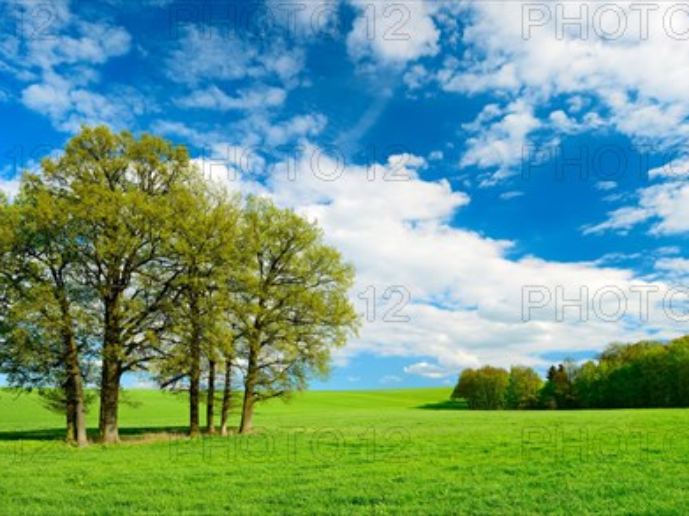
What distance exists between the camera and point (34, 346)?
89.9 ft

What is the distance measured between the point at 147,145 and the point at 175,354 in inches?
439

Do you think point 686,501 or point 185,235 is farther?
point 185,235

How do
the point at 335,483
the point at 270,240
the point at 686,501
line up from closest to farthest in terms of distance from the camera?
1. the point at 686,501
2. the point at 335,483
3. the point at 270,240

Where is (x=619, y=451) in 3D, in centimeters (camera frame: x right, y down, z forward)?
(956, 675, 1991)

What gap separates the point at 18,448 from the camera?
85.4ft

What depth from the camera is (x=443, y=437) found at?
2732 cm

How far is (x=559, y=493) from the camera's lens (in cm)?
1360

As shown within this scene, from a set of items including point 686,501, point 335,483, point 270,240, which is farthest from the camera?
point 270,240

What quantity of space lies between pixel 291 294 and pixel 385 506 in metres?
24.1

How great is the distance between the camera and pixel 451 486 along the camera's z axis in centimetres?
1454

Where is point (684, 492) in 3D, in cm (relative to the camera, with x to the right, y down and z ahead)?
(805, 556, 1356)

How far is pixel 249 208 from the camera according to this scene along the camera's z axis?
3734 cm

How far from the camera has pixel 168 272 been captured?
30.1m

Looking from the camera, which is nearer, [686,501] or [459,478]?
[686,501]

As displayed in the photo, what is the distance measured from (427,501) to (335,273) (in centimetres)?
2467

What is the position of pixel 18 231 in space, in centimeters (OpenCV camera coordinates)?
(-1579, -127, 2751)

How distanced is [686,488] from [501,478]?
14.5ft

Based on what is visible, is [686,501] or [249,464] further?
[249,464]

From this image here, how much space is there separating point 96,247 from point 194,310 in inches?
238

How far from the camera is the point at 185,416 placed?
79632 mm

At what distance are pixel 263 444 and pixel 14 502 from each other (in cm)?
1397

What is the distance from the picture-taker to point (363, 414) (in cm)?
7101
